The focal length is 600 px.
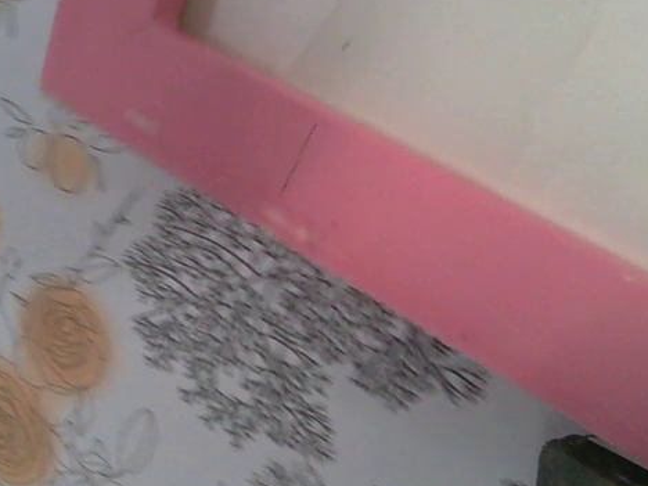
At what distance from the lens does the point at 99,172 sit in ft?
0.41

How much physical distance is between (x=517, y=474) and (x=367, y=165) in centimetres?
5.9

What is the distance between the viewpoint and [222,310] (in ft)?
0.40

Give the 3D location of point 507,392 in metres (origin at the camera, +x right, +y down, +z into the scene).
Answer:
(0.030, 0.025, 0.104)

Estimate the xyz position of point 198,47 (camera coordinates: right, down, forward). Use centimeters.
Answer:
(-2.1, -3.3, 10.0)

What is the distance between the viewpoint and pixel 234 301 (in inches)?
4.68

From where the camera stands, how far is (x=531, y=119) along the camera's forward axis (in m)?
0.09

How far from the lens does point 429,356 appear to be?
0.11 metres

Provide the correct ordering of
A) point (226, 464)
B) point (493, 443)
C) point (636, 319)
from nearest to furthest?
point (636, 319)
point (493, 443)
point (226, 464)

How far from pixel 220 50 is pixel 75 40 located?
2.8 centimetres

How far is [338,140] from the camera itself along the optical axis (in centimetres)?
9.3

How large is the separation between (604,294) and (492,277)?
14 millimetres

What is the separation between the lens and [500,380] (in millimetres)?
104

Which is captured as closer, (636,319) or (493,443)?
(636,319)

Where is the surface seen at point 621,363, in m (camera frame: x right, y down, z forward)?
(0.038, 0.016, 0.083)

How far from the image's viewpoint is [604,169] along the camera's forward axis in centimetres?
9.2

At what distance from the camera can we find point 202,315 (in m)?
0.12

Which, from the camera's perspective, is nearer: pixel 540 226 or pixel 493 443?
pixel 540 226

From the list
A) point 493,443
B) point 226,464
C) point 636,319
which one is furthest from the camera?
point 226,464

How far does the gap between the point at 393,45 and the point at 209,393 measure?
0.08 m

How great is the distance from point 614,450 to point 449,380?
28mm

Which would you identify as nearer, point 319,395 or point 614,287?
point 614,287
